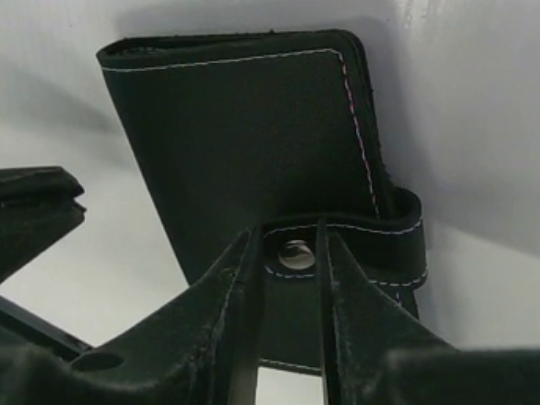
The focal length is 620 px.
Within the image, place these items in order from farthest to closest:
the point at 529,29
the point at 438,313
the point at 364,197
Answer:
the point at 438,313 > the point at 364,197 > the point at 529,29

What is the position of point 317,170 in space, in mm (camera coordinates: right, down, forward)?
(11, -8, 144)

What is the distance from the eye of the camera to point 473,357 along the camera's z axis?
3.4 cm

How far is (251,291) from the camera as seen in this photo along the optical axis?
0.116m

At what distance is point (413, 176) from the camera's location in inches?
5.73

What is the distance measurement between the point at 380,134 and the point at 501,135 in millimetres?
28

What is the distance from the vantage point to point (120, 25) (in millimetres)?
167

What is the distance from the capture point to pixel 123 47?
163 mm

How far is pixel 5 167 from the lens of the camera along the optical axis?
24.2 cm

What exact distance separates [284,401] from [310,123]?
0.445ft

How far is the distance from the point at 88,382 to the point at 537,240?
0.121m

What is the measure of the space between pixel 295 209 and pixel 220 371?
79mm

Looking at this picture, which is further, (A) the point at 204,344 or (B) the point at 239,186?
(B) the point at 239,186

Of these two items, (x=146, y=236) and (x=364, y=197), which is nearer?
(x=364, y=197)

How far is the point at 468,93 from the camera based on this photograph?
0.126 metres

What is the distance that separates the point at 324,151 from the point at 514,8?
0.051 m

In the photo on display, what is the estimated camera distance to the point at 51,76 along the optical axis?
0.639ft

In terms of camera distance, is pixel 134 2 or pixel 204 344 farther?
pixel 134 2

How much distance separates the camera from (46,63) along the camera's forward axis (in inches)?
7.57

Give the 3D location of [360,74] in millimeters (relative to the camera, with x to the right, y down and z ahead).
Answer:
(19, -27, 127)

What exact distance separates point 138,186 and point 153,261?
34mm

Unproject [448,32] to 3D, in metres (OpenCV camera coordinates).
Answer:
(0.036, -0.034, 0.120)

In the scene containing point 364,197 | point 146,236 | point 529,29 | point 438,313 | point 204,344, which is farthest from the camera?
point 146,236
